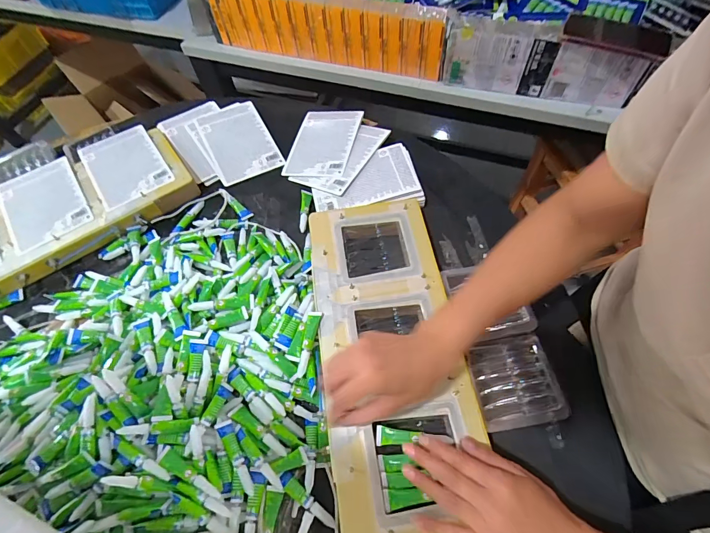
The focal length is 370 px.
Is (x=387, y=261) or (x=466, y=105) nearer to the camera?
(x=387, y=261)

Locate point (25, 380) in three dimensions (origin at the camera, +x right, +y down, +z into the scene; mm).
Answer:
(-411, 143, 464)

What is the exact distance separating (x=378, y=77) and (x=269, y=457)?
71.0 cm

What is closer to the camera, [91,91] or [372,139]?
[372,139]

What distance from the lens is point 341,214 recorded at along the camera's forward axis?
1.817 feet

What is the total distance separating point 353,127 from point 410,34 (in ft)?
0.676

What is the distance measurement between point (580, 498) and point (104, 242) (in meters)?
0.711

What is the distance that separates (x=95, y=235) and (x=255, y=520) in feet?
1.522

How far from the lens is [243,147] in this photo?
2.231 feet

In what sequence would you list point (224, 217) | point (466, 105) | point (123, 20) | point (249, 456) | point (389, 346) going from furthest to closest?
point (123, 20)
point (466, 105)
point (224, 217)
point (249, 456)
point (389, 346)

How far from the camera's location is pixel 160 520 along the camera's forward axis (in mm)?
382

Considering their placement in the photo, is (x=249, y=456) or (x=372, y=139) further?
(x=372, y=139)

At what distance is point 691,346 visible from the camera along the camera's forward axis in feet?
0.846

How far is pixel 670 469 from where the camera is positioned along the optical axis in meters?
0.354

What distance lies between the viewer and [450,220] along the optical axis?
590 millimetres

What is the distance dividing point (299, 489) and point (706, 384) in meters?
0.376

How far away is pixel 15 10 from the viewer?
3.454 ft

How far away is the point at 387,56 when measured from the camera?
0.741 metres

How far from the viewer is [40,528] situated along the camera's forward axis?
11.35 inches

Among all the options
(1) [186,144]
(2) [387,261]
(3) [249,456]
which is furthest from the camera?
(1) [186,144]

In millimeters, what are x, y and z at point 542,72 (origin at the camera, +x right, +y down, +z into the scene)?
(335, -347, 663)

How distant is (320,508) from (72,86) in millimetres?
1654

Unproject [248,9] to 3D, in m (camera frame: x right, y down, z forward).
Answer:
(-0.220, -0.530, 0.768)
